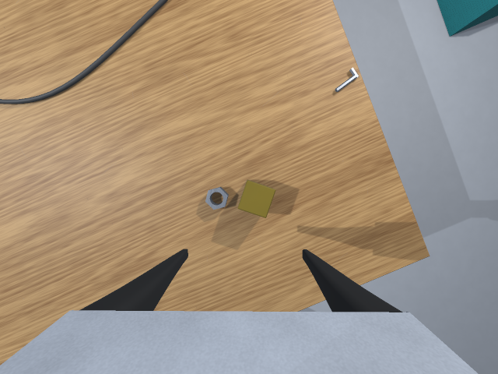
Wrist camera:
<question>alignment move for the nut at (212, 202)? [mm] Reply in plain English.</question>
<answer>Move 44 millimetres left and 23 millimetres up.</answer>
<question>How much more forward travel do the fingers need to be level with the block at (256, 199)? [mm] Reply in plain English.</question>
<answer>That'd be 77 millimetres.</answer>
<question>how about the block at (256, 199), up or down from the gripper's centerline in the gripper cam? Reply in plain English.</question>
<answer>Looks like up.</answer>
<question>How much must you move, and which ways, to put your fingers on the hex key at (348, 80)? [mm] Reply in plain English.</question>
<answer>The move is 131 millimetres right, 179 millimetres up and 114 millimetres forward.</answer>
<question>fingers -> point (52, 91): lateral, vertical, depth? [mm] Reply in plain English.</question>
<answer>244 millimetres left, 164 millimetres up and 107 millimetres forward.</answer>
<question>In the wrist camera's image, what's the vertical gap between point (362, 259) and the gripper's pointing direction? [mm] Reply in plain English.</question>
<answer>Shift 57 millimetres down to line up.</answer>
